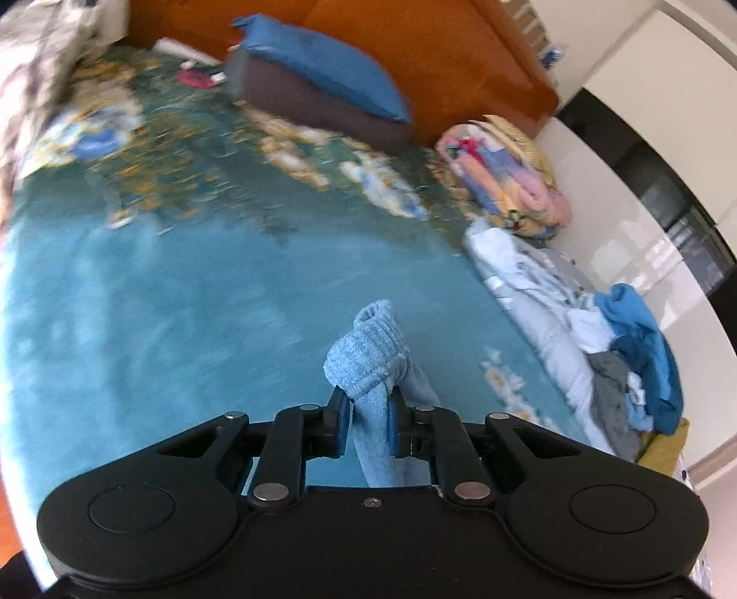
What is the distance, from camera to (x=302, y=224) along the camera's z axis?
1.236 feet

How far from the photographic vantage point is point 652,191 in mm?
1274

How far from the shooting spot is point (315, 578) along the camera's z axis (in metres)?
0.038

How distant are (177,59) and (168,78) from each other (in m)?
0.113

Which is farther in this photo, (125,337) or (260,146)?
(260,146)

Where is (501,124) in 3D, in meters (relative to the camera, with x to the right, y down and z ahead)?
(0.442, -0.636, 1.015)

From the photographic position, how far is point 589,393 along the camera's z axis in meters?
0.498

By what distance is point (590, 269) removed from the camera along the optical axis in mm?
1563

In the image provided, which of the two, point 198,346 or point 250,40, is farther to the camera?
point 250,40

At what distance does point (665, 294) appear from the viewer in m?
1.292

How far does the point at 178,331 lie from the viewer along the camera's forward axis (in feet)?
0.660

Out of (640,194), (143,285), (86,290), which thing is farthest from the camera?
(640,194)

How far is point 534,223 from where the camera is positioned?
3.470 ft

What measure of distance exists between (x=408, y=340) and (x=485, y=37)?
1.037 m

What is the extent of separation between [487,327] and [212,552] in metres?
0.512

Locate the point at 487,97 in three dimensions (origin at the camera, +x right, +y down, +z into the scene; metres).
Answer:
(0.411, -0.762, 1.037)

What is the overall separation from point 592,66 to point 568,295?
5.805 ft

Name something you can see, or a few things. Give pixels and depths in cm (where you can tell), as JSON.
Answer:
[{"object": "light blue knit garment", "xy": [368, 349]}, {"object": "pale blue quilt", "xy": [529, 286], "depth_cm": 54.9}, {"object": "orange headboard", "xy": [438, 50], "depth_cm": 77.0}, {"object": "teal bedspread", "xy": [184, 322], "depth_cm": 20.8}, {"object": "rolled floral blanket", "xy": [506, 175], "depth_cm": 98.0}]
